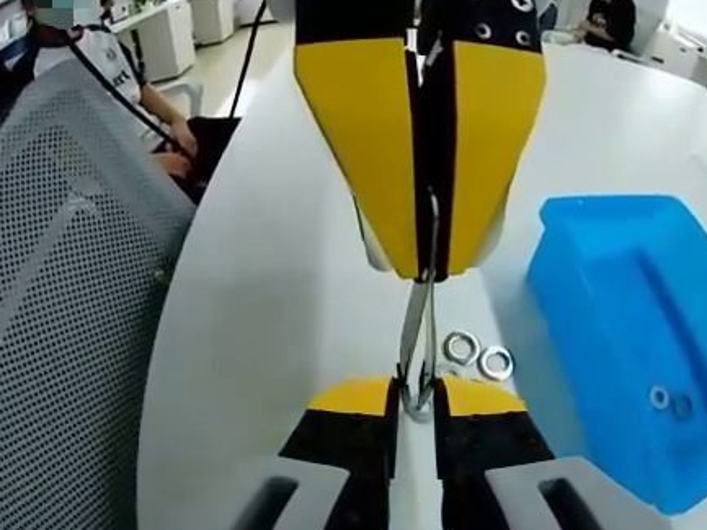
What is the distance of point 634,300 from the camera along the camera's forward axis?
165 mm

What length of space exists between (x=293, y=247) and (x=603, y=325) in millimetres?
179

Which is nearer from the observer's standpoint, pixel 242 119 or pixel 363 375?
pixel 363 375

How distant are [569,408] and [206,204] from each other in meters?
0.27

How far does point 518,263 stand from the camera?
197 mm

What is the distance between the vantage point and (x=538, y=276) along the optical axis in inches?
6.88

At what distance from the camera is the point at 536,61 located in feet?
0.17

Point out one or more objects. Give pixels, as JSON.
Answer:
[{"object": "tweezers", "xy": [422, 299]}]

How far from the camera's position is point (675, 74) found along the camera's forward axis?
160.3cm

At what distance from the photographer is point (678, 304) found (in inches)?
5.95

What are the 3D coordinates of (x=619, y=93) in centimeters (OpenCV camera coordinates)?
(42.2, -27.2, 38.2)

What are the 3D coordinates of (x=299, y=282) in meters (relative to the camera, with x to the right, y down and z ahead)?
(-0.032, 0.011, 0.201)

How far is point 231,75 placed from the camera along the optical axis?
2.37m

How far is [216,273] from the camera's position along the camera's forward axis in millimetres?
209

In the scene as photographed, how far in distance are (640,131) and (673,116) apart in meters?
0.18

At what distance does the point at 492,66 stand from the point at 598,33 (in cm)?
231.9

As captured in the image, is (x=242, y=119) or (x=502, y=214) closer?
(x=502, y=214)

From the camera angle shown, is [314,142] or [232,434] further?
[314,142]
